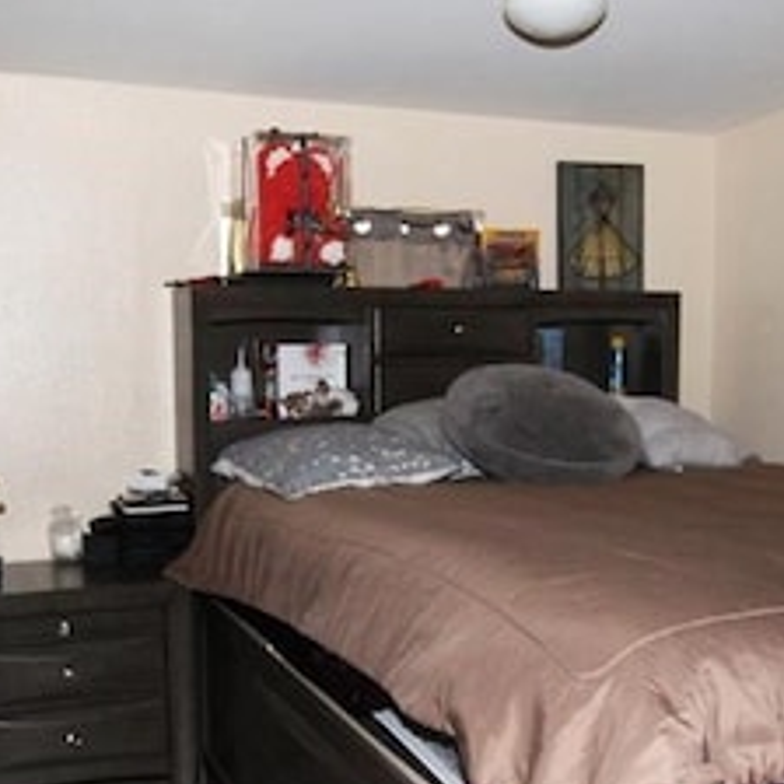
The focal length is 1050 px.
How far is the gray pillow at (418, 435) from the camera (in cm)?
299.8
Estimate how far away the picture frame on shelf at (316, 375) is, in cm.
339.5
